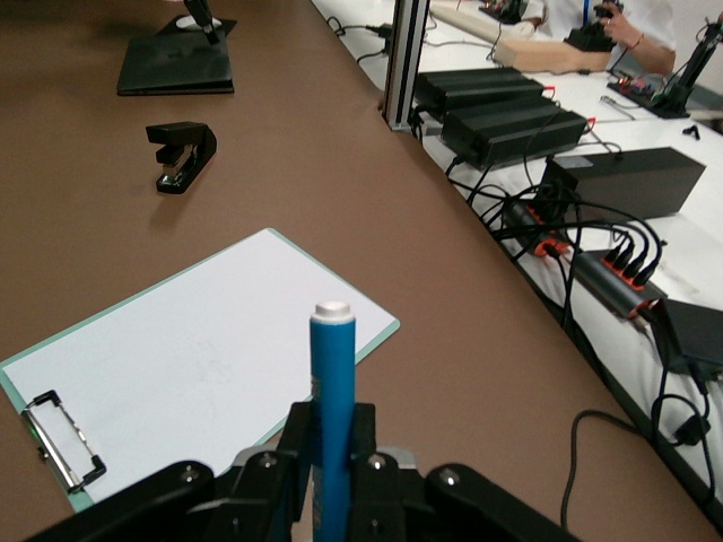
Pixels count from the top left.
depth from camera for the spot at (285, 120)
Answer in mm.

Around 791 mm.

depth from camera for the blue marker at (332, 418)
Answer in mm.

Around 148 mm.

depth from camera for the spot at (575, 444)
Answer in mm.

Around 380 mm.

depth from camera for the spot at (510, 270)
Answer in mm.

Around 545 mm.

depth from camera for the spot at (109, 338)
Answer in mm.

Around 415 mm.

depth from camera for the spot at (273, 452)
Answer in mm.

Around 123 mm.

